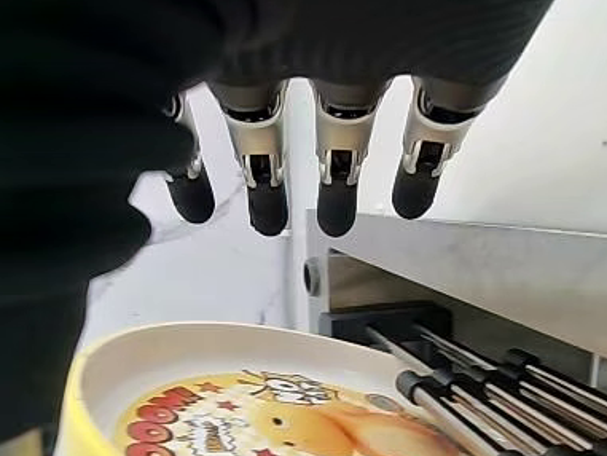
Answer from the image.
Kindly provide the distance between point (x=383, y=66) and point (x=133, y=415). Use millimetres.
Answer:
156 mm
Distance of point (x=313, y=447) from the lens, in millimetres?
Answer:
179 mm
how far apart point (x=453, y=442) and point (x=362, y=16)
Use millimetres.
Answer:
183 mm
how far past point (x=362, y=16) is point (x=133, y=415), depth-wise
Use millimetres.
Answer:
109 mm
For my depth test, please say which of point (x=453, y=442) and point (x=246, y=39) is the farther object.
Answer:
point (x=453, y=442)
what depth is point (x=62, y=308) at
Use millimetres.
Answer:
65 mm
For this image, determine the depth of point (x=383, y=66). Use millimetres.
Answer:
80 mm
